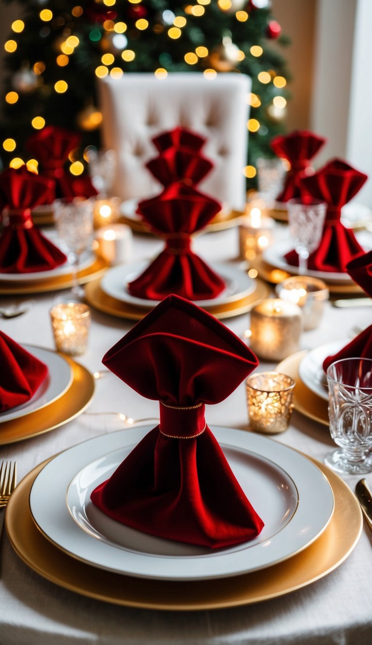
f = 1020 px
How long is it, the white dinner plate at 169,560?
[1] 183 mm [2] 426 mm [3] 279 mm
3
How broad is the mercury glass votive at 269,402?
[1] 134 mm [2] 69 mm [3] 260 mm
2
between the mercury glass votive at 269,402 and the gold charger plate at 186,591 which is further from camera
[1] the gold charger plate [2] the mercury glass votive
2
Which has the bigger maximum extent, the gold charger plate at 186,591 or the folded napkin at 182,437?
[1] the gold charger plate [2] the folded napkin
1
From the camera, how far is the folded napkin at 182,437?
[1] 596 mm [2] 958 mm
2
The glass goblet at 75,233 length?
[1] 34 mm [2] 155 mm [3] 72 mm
2
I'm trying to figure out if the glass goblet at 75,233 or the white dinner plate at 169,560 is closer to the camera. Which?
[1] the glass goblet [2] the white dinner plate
2
